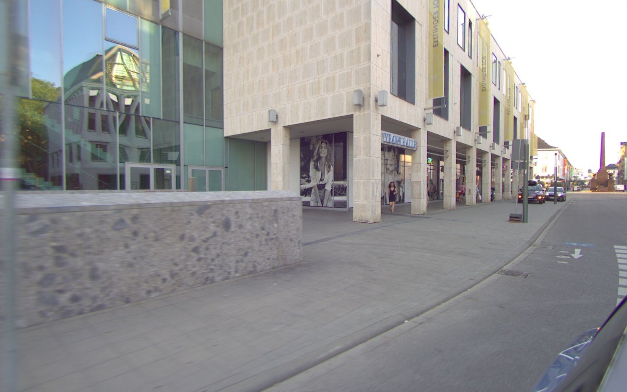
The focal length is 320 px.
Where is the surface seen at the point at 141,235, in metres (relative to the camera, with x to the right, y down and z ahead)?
(-2.22, 0.55, 4.27)

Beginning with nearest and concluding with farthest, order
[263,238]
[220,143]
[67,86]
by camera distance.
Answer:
1. [67,86]
2. [263,238]
3. [220,143]

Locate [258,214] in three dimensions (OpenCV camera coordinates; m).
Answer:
(-0.90, 0.38, 5.74)

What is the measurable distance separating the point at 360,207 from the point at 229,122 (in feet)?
32.0

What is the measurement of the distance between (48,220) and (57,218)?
0.10 metres

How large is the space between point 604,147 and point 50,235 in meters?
86.7

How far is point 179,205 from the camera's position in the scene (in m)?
4.64

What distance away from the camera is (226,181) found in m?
19.2

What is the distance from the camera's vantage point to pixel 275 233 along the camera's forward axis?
605 centimetres

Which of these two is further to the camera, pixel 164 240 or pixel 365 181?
pixel 365 181

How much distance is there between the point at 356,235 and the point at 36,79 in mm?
8351

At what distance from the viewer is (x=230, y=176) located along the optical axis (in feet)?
63.6

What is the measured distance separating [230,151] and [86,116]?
92.9ft

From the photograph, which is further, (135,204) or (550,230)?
(550,230)

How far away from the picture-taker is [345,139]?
17.3 metres

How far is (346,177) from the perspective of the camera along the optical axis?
1736cm

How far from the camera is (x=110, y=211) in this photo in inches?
156

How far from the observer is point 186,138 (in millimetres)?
17250

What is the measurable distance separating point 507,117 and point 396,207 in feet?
67.6

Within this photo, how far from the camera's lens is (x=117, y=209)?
403 centimetres

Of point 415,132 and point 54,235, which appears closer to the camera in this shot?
point 54,235

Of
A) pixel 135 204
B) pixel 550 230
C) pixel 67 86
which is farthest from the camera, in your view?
pixel 550 230

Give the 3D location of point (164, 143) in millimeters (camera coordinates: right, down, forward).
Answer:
(-10731, -3476, 23955)
